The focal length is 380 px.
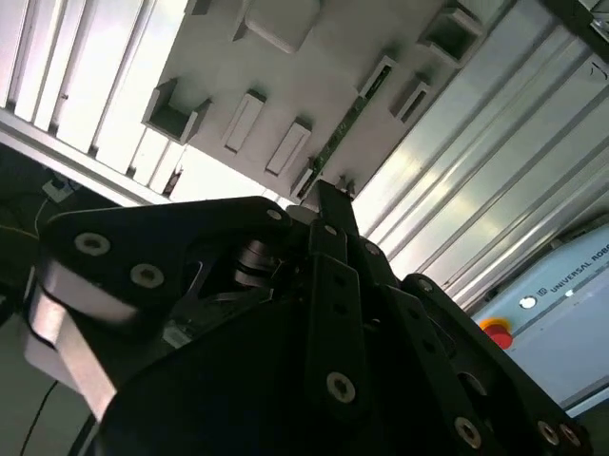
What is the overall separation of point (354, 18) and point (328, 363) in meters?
0.293

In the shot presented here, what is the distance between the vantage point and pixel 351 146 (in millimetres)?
346

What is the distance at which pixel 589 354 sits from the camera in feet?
1.455

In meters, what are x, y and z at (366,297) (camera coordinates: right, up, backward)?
(0.019, -0.022, -0.112)

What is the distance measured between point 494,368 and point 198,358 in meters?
0.077

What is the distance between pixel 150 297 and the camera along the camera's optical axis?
0.231 feet

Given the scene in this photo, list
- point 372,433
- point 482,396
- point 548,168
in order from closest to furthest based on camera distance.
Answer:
point 372,433 < point 482,396 < point 548,168

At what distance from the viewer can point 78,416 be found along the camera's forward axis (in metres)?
1.645

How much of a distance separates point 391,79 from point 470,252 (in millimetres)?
209

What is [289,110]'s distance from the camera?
0.330 metres

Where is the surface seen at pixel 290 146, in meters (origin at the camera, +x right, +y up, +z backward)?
(-0.011, 0.070, -0.339)

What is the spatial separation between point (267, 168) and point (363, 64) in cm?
12.2

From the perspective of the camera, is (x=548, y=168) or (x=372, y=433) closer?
(x=372, y=433)

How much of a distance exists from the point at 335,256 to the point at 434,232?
0.313 m

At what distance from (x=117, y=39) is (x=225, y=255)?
11.66 inches

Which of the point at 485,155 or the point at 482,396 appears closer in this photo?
the point at 482,396

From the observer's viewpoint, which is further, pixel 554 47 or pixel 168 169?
pixel 168 169

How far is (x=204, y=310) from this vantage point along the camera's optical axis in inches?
3.85

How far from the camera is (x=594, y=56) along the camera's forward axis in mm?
304

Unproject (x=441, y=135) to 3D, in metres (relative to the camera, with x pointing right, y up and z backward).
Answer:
(0.126, 0.082, -0.345)

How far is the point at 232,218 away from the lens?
0.347 feet

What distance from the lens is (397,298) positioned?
101 millimetres

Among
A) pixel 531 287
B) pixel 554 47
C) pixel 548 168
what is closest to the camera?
pixel 554 47
